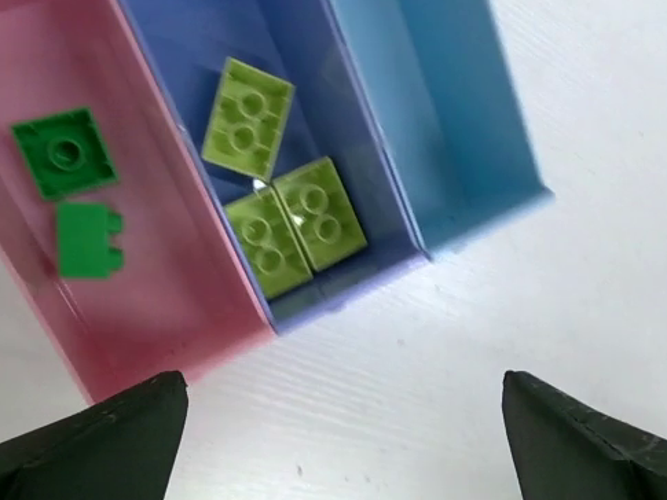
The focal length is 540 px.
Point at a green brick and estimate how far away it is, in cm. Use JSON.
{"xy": [252, 103], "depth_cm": 25.2}
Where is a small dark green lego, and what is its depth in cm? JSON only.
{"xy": [62, 146], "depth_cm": 22.6}
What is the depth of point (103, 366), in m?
0.253
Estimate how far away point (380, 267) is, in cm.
24.1
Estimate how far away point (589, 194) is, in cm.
36.0
